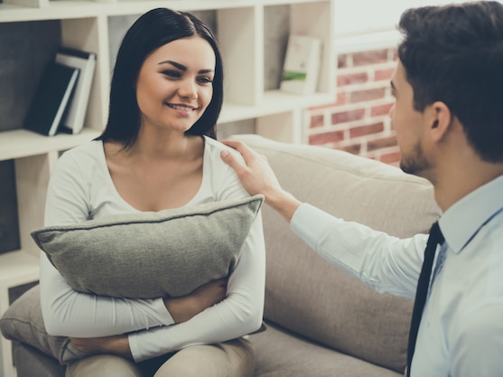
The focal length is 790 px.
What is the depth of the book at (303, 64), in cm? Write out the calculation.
Edges: (306, 35), (297, 94)
Actual size ≈ 25.1 cm
Apparent size = √((306 - 297)² + (94 - 35)²) = 60 px
Depth = focal length · actual size / apparent size = 790 · 25.1 / 60 = 330.5 cm
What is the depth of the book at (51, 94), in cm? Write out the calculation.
Edges: (64, 64), (38, 133)
Actual size ≈ 25.0 cm
Apparent size = √((64 - 38)² + (133 - 64)²) = 74 px
Depth = focal length · actual size / apparent size = 790 · 25.0 / 74 = 266.9 cm
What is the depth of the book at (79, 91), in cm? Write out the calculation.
Edges: (78, 49), (63, 132)
Actual size ≈ 28.6 cm
Apparent size = √((78 - 63)² + (132 - 49)²) = 84 px
Depth = focal length · actual size / apparent size = 790 · 28.6 / 84 = 269.0 cm
